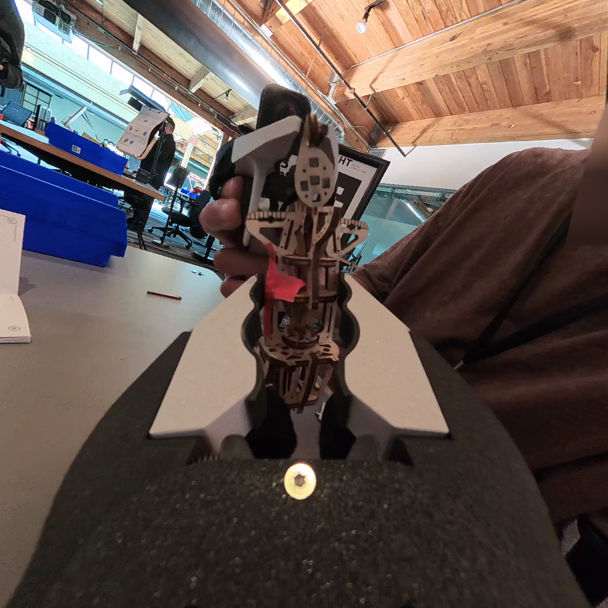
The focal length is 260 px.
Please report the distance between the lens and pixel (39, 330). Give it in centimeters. Roughly 23.3 centimeters.
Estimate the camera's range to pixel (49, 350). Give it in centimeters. Roughly 21.5 centimeters.
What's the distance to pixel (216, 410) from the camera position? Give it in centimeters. Roughly 6.7 centimeters.
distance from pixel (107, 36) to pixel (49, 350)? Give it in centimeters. Roughly 785.5 centimeters.
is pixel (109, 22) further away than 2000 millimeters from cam Yes.
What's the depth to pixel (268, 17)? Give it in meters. Roughly 3.052 meters.
